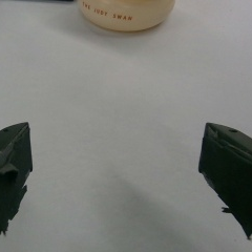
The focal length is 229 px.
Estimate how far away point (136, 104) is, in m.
0.177
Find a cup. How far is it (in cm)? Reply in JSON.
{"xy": [127, 12], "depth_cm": 20.8}
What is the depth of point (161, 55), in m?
0.211
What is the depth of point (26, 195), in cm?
13.6
